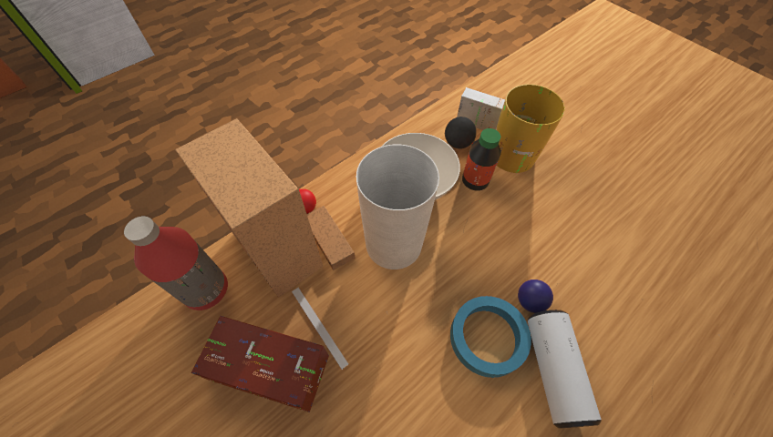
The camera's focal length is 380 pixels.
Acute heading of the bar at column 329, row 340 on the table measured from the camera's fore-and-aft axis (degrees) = 37
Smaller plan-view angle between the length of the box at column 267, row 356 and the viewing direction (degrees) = 75
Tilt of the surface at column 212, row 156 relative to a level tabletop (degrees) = 0
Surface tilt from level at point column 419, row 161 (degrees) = 89
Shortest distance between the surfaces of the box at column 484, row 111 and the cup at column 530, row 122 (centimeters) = 0.8
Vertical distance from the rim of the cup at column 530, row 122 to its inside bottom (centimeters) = 11.9
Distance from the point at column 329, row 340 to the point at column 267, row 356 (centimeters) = 9.1
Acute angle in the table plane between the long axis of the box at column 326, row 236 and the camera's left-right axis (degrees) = 58
